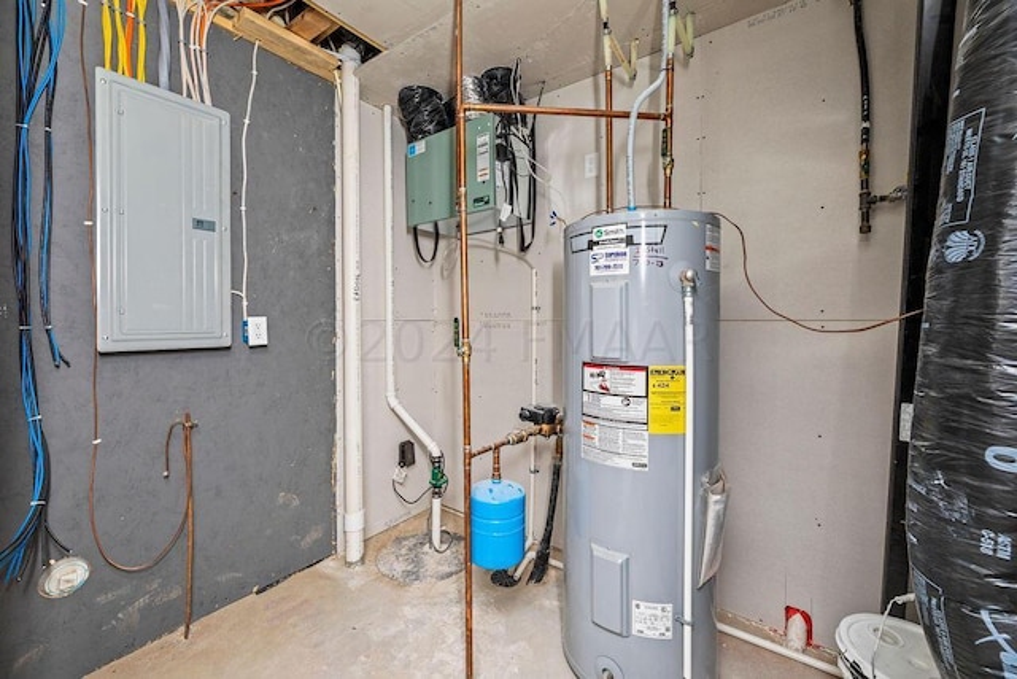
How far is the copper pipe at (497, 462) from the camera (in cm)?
165.3
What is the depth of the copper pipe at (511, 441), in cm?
170.4
